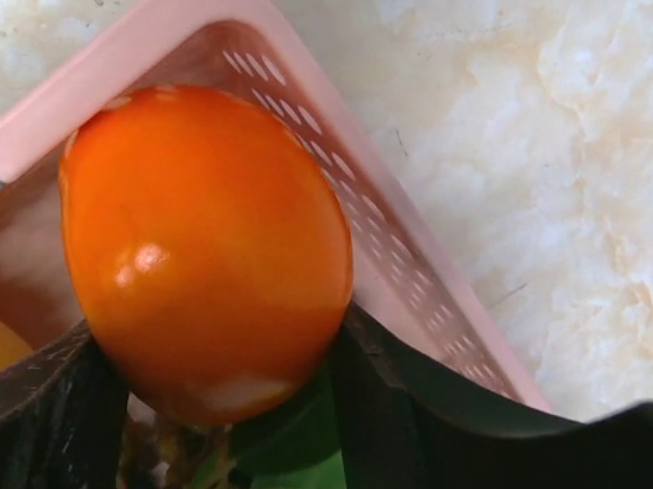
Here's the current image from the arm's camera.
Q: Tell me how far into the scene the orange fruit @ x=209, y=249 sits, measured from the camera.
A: around 4.1 inches
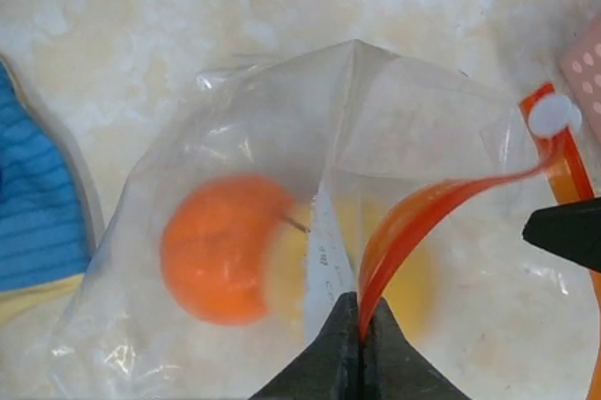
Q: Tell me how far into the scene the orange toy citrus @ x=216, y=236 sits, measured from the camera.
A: around 11.5 inches
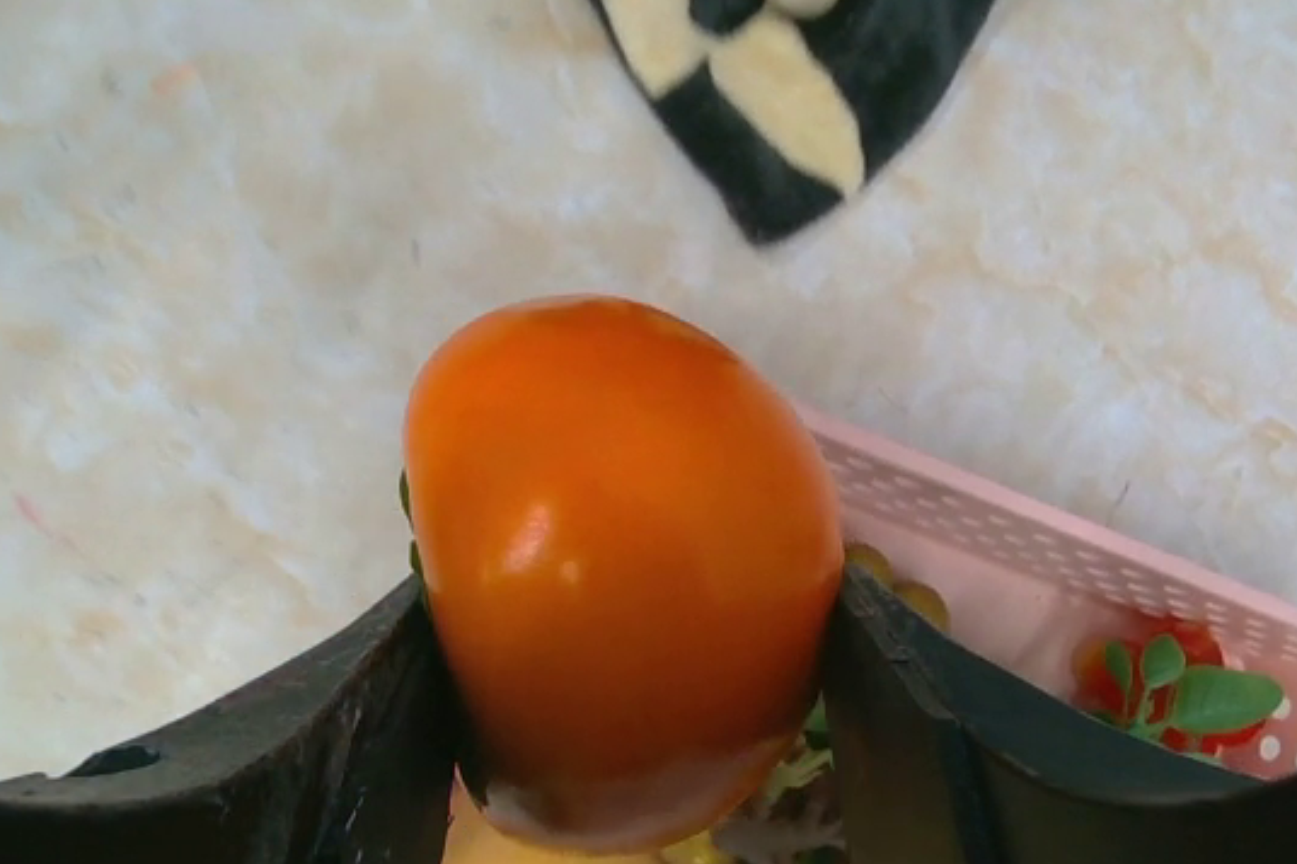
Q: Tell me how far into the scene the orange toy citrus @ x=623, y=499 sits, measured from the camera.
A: around 4.3 inches
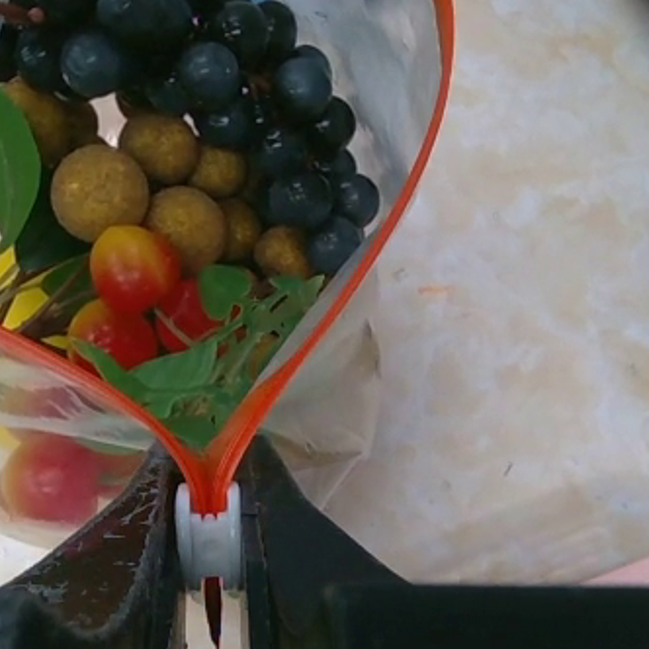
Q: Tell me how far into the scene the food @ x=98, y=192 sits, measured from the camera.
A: around 8.2 inches
